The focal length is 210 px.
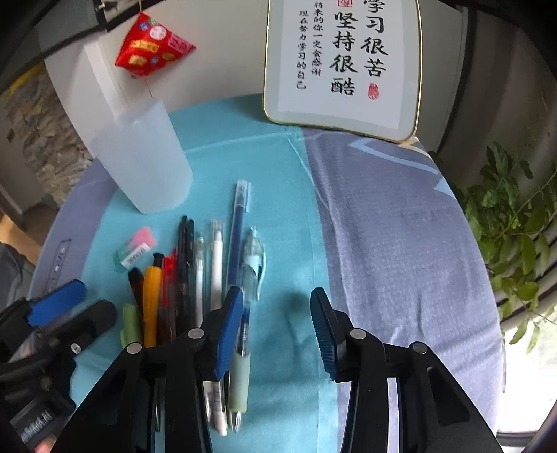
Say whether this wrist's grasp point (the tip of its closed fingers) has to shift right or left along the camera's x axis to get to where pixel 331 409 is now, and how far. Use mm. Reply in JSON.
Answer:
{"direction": "right", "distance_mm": 30}

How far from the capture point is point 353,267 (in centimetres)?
13.8

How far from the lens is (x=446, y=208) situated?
15.4 cm

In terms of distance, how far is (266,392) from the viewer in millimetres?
101

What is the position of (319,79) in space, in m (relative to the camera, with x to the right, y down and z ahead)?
(0.050, -0.186, 0.197)

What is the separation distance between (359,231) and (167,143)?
6.72 inches

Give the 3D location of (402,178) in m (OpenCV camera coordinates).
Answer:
(0.123, -0.059, 0.178)

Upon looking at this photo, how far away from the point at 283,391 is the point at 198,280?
0.295 ft

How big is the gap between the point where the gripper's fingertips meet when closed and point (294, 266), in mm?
25

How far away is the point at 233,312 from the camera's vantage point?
9.8 centimetres

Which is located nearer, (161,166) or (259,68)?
(161,166)

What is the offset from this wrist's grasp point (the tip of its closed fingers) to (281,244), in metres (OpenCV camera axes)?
(0.002, -0.032, 0.025)

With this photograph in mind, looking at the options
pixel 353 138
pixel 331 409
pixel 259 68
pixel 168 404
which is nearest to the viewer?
pixel 168 404

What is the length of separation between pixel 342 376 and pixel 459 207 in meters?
0.197

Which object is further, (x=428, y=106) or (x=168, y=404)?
(x=428, y=106)

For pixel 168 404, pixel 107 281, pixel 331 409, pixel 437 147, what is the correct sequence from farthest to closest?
pixel 437 147
pixel 107 281
pixel 331 409
pixel 168 404

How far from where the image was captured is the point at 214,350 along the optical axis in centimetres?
6.9

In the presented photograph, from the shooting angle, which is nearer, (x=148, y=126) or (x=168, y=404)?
(x=168, y=404)

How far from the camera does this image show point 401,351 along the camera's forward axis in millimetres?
65

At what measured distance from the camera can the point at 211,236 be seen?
0.534ft

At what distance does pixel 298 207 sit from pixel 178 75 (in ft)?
1.885

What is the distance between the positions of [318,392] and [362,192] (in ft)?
0.511

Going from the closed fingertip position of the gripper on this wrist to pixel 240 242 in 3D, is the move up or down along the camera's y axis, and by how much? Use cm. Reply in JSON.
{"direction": "up", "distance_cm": 3.3}

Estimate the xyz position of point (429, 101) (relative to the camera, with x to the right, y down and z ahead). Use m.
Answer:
(0.468, -0.419, 0.434)

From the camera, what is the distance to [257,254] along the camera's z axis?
0.149 meters

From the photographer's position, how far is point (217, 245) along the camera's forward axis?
0.502 ft

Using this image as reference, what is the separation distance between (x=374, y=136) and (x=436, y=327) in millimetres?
209
